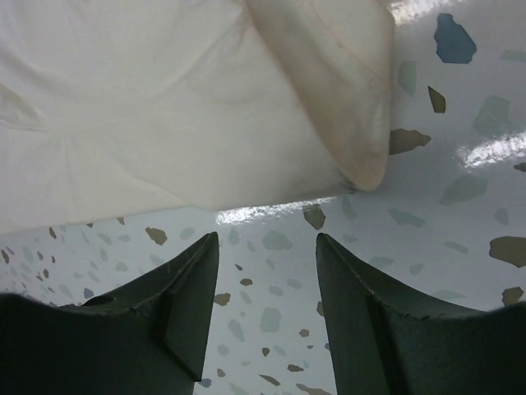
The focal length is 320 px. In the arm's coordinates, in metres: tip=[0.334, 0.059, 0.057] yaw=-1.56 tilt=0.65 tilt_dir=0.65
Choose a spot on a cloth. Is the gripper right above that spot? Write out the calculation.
Cloth: pixel (141, 106)
Spot straight below the gripper: (299, 207)
Offset right in the picture: about -0.105 m
Offset up in the picture: about 0.053 m
Picture right, in the arm's axes = (cos(yaw), sin(yaw)) = (cos(-1.56), sin(-1.56)) = (0.011, -1.000)
Picture up, in the arm's axes = (-sin(yaw), cos(yaw)) = (1.000, 0.011)
Move = offset right * picture right + offset up * picture up = -0.105 * (0.011, -1.000) + 0.053 * (1.000, 0.011) = (0.052, 0.106) m
Target = tip + move = (0.334, 0.059) + (0.052, 0.106) = (0.386, 0.165) m
Length of the move = sqrt(0.052^2 + 0.106^2) = 0.118 m
Lined up (within 0.02 m)? 0.118 >= 0.02, so no
